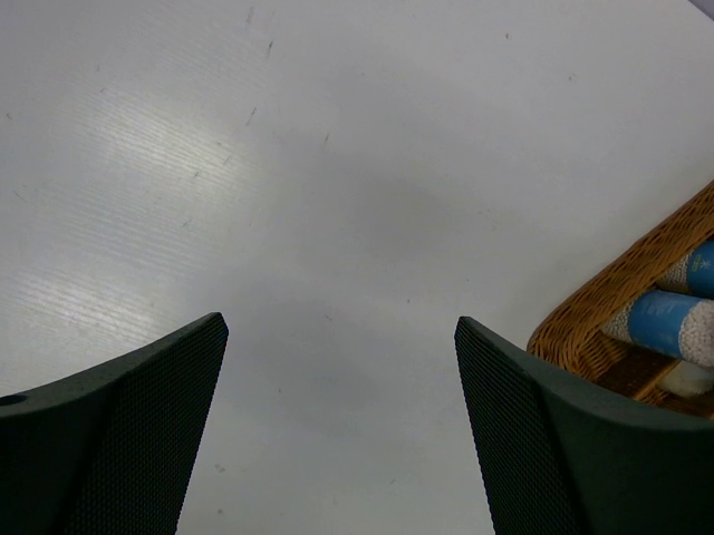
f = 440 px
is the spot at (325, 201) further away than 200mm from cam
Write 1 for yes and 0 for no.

1

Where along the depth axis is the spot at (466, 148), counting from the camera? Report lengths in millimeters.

405mm

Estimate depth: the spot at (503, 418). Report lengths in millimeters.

103mm

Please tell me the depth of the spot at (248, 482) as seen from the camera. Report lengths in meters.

0.385m

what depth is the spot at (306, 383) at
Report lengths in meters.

0.388m

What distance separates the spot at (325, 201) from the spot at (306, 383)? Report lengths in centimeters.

16.2cm

